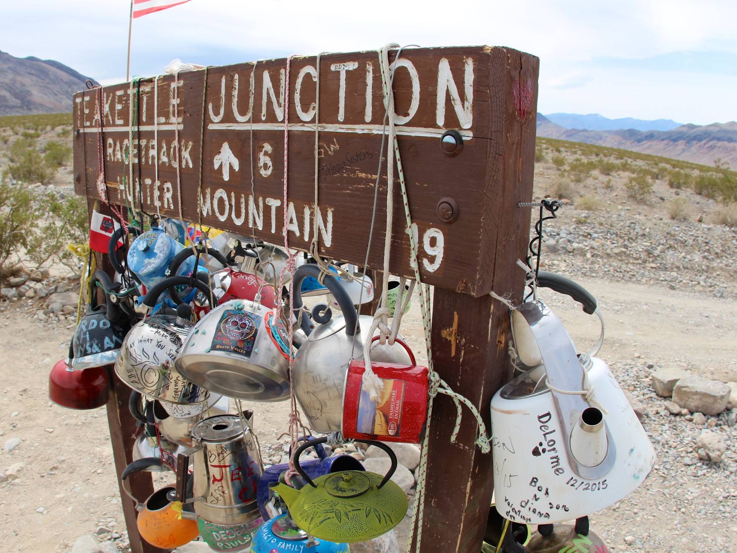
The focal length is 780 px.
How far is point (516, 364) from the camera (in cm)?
93.5
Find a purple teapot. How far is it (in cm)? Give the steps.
Position in the image: (308, 468)
Opposite edges: (256, 499), (350, 455)
Span in pixels = sqrt((350 - 256)^2 + (499 - 455)^2) = 104 px
True span ≈ 16.5 cm
Distance from the camera = focal length * true span / span in pixels = 780 * 16.5 / 104 = 123.8 cm
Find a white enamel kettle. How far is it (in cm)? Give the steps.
Position in the image: (562, 424)
Opposite edges: (550, 274), (570, 518)
Span in pixels = sqrt((570 - 550)^2 + (518 - 274)^2) = 245 px
True span ≈ 27.2 cm
Distance from the camera = focal length * true span / span in pixels = 780 * 27.2 / 245 = 86.6 cm
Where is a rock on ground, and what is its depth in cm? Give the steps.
Position in the image: (701, 395)
Opposite edges: (674, 389), (728, 399)
Span in pixels = sqrt((728 - 674)^2 + (399 - 389)^2) = 55 px
True span ≈ 17.1 cm
Distance from the camera = focal length * true span / span in pixels = 780 * 17.1 / 55 = 242.5 cm
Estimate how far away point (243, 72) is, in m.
1.109
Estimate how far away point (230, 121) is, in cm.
115.3
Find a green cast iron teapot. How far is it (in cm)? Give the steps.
Position in the image: (344, 501)
Opposite edges: (270, 486), (408, 504)
Span in pixels = sqrt((408 - 270)^2 + (504 - 486)^2) = 139 px
True span ≈ 18.6 cm
Distance from the camera = focal length * true span / span in pixels = 780 * 18.6 / 139 = 104.4 cm
